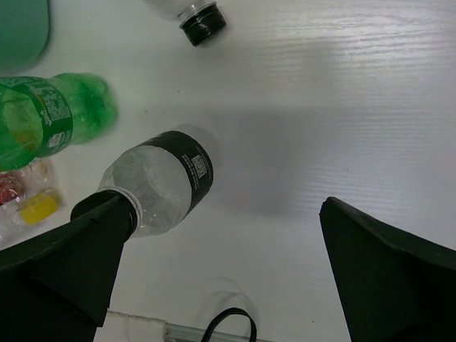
remaining gripper advance to the black-labelled bottle seen at (163, 182) - 3.5 centimetres
the black-labelled bottle seen at (163, 182) side-to-side offset from the gripper axis - Left by 3.7 centimetres
